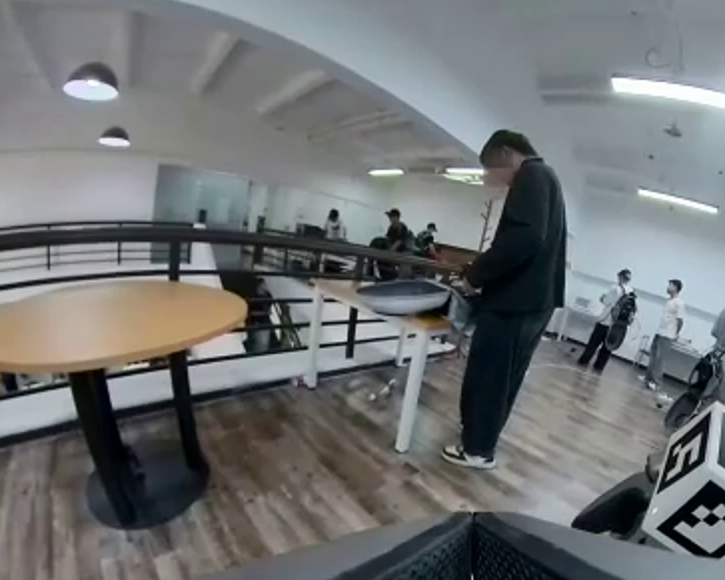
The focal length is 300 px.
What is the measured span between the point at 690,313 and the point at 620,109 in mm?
3692

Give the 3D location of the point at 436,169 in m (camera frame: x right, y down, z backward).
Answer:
(1.287, -2.351, -5.716)

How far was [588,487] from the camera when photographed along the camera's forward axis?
113.5 cm

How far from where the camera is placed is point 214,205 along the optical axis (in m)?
6.939

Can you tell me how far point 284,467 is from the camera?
4.344 ft

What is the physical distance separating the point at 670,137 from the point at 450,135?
2.961 meters

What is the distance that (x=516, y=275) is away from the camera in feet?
4.161

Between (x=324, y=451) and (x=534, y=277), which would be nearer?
(x=534, y=277)

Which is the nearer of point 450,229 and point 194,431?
point 194,431

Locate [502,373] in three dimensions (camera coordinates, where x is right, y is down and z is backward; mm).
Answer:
(650, 383, -1284)

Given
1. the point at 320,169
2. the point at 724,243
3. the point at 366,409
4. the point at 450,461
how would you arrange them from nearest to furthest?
the point at 450,461
the point at 366,409
the point at 724,243
the point at 320,169

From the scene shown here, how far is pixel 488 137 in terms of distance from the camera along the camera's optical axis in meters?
2.904

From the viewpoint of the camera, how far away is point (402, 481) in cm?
126.5

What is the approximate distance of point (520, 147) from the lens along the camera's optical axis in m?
1.372

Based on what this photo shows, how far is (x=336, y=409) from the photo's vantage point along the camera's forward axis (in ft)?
6.198

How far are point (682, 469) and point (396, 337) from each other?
109.96 inches

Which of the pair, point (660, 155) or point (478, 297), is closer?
point (478, 297)

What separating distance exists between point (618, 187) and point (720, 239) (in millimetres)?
2105

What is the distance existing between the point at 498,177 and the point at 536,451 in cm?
167.3

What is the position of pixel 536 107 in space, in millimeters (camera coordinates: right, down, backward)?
(1961, -2456, -3281)

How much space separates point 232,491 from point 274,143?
7.031 m

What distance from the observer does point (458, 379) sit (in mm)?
2596

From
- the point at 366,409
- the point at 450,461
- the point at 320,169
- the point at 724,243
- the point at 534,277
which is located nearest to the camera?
the point at 534,277
